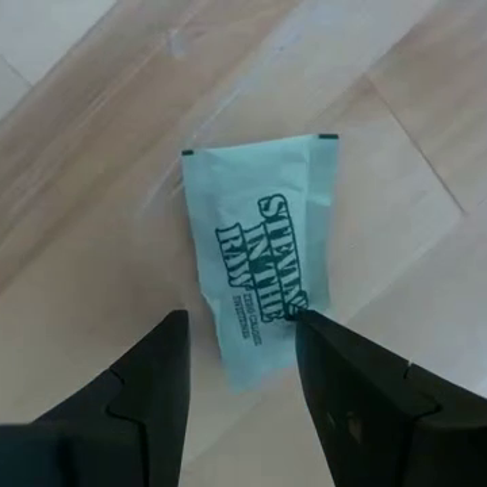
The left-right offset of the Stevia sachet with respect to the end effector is 4 mm to the right.
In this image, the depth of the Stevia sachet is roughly 104 mm.
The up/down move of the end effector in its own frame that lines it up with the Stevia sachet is 19 mm up.
